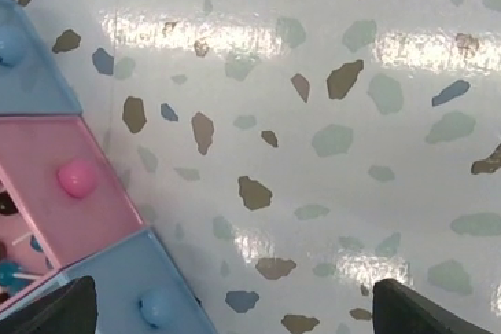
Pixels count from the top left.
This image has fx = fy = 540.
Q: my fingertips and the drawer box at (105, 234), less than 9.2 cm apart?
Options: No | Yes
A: No
